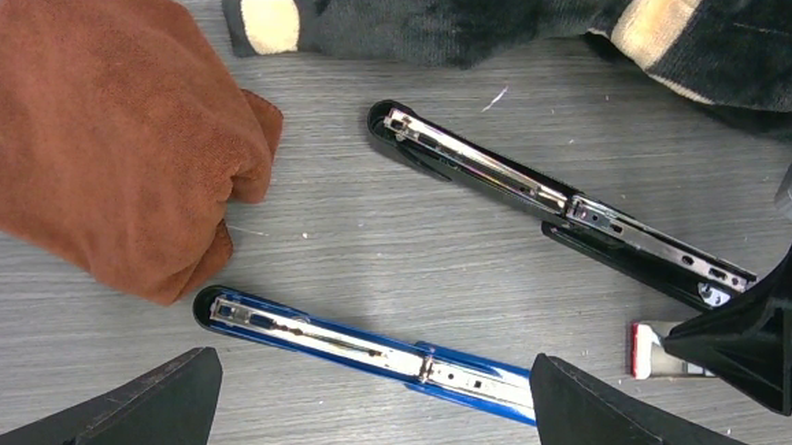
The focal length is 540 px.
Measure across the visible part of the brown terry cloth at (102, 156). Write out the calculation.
Physical span ≈ 15.9 cm
Endpoints: (54, 252), (179, 4)
Apparent span = √((179 - 54)² + (252 - 4)²) = 278 px
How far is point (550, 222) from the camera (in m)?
0.359
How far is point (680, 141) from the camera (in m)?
0.386
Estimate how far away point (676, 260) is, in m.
0.354
